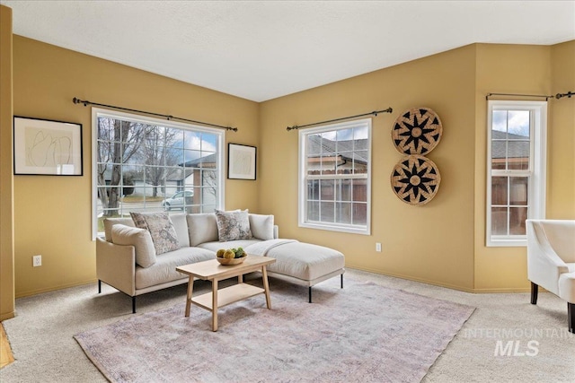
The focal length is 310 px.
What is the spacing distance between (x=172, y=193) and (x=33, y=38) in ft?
7.70

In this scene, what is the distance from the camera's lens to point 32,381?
1.85 meters

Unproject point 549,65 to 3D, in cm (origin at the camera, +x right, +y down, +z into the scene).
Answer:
(295, -143, 349)

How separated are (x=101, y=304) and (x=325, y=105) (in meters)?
3.84

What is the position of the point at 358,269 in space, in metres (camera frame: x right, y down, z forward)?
(1.01, 1.11, 4.39)

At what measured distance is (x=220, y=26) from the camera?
309 centimetres

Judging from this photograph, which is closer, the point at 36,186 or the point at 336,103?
the point at 36,186

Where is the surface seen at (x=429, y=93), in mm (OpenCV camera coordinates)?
(1724, -1185, 3750)

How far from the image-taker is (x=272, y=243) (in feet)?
12.5

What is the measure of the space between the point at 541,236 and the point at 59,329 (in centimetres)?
439

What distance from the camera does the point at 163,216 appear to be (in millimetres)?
3658

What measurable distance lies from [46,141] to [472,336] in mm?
4494

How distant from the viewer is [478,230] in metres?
3.46

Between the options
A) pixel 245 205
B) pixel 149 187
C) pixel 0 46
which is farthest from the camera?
pixel 245 205

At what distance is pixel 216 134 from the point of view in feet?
16.9

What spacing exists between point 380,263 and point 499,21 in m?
2.99

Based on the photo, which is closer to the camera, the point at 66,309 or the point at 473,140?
the point at 66,309

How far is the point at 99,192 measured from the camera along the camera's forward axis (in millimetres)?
3855

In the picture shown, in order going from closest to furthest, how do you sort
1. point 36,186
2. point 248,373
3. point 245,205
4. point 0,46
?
point 248,373, point 0,46, point 36,186, point 245,205

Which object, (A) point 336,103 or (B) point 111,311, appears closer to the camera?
(B) point 111,311

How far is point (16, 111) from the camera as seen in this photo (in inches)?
127

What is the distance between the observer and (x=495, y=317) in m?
2.78

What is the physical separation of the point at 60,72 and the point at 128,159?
120 centimetres
